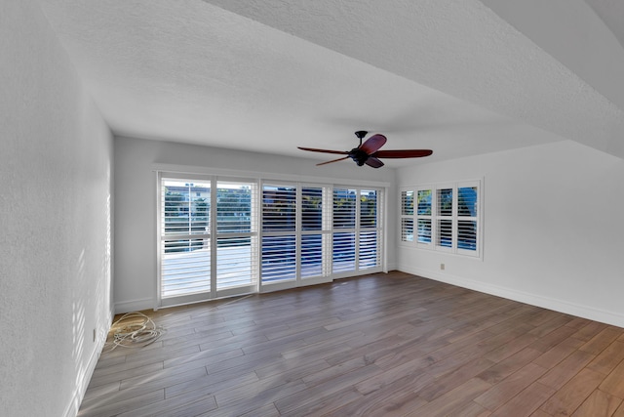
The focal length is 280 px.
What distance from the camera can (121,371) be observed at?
240cm

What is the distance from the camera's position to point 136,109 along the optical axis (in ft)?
8.95

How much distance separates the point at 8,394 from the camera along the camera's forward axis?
105cm

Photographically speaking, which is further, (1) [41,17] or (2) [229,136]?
(2) [229,136]

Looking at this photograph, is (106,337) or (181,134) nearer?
(106,337)

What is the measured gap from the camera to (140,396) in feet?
6.84

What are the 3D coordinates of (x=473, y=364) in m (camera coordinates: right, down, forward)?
(1.45, 1.41, 2.51)

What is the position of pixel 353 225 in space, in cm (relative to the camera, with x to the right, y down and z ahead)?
(84, 34, 568)

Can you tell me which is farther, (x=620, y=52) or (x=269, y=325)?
(x=269, y=325)

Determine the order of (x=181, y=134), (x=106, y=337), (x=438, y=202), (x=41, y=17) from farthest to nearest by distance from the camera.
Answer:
(x=438, y=202), (x=181, y=134), (x=106, y=337), (x=41, y=17)

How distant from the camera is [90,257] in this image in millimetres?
2324

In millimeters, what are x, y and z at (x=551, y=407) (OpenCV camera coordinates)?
(1707, 1418, 1989)

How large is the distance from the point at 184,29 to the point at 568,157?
15.4 ft

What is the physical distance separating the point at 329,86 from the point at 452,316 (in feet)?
10.6

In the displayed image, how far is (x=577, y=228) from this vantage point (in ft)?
12.0

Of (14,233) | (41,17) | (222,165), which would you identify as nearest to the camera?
(14,233)

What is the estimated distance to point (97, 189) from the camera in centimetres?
261

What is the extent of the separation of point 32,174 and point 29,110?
10.8 inches

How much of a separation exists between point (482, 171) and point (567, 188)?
1.16 meters

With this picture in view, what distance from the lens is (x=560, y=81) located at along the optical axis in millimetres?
1228

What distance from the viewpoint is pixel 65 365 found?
5.59ft

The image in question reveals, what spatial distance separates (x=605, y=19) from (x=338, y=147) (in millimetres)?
3115

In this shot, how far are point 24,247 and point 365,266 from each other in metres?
5.35
